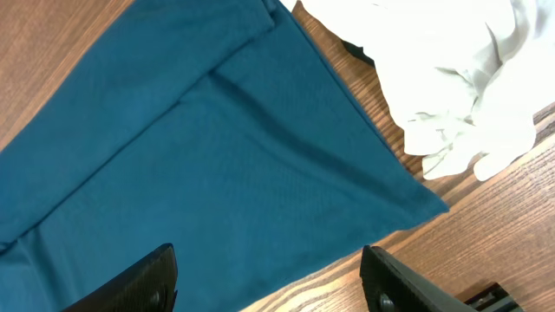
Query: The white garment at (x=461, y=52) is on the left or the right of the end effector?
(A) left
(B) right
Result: B
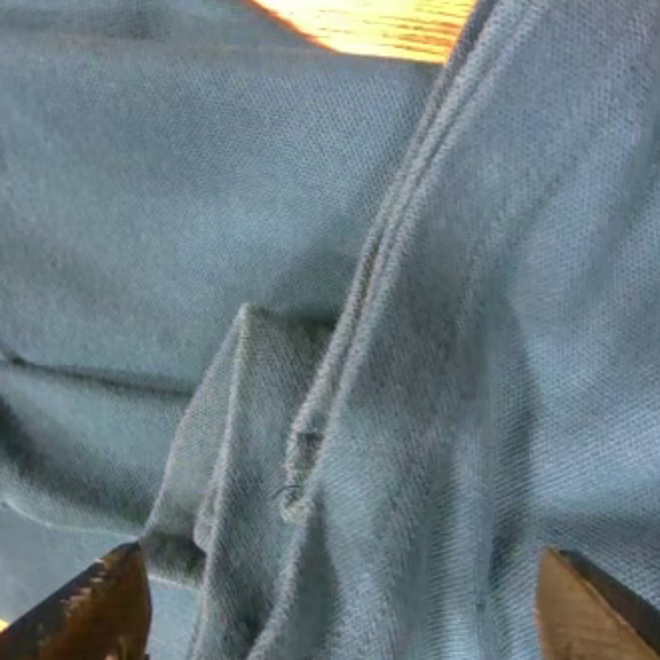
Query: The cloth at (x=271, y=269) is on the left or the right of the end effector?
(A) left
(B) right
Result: A
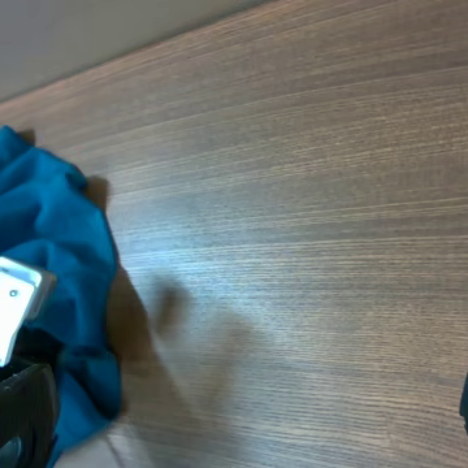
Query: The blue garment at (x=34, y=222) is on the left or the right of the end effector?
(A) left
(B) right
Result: A
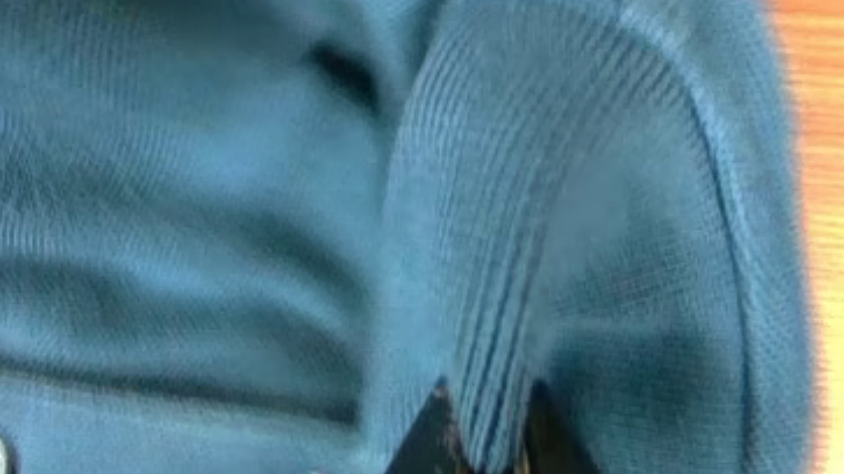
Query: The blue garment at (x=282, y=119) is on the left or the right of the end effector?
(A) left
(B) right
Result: A
